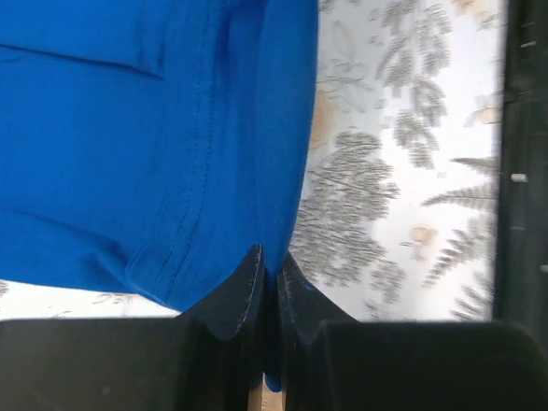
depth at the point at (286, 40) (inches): 5.9
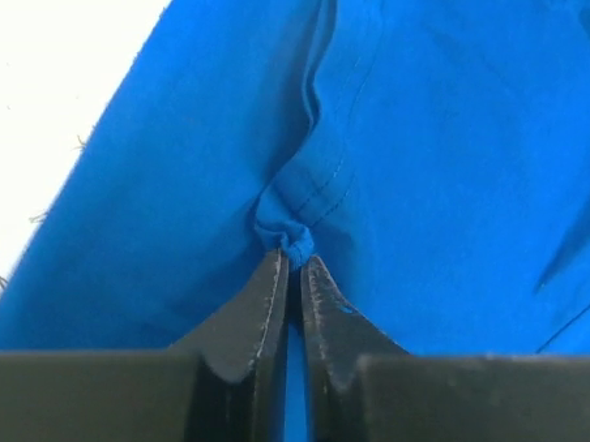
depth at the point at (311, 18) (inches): 6.4
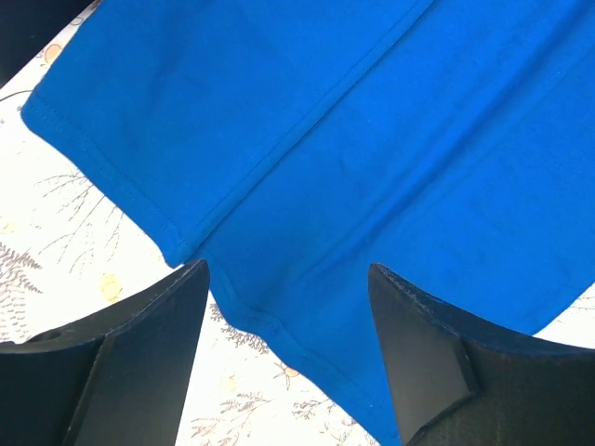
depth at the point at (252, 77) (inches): 8.0
